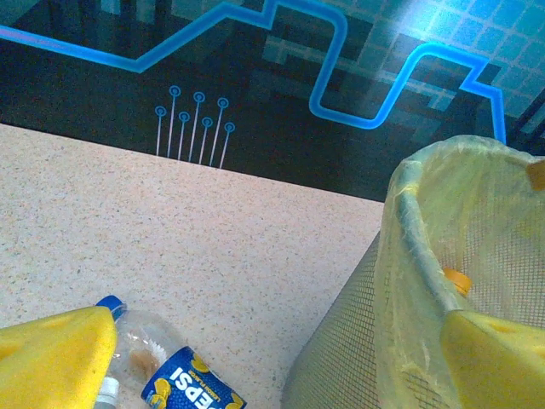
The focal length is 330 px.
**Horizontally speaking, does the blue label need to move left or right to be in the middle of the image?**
Right.

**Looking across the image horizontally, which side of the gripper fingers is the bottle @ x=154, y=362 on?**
Left.

